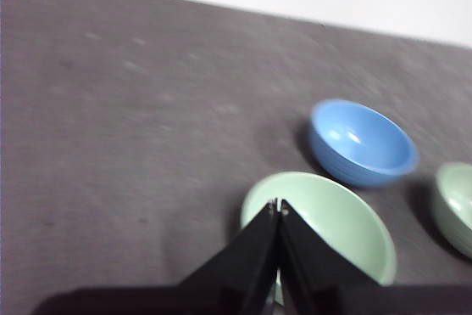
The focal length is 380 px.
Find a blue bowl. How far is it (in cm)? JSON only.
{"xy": [358, 144], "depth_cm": 53.1}
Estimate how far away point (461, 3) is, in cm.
100.2
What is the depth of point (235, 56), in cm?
64.1
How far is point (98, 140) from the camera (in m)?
0.40
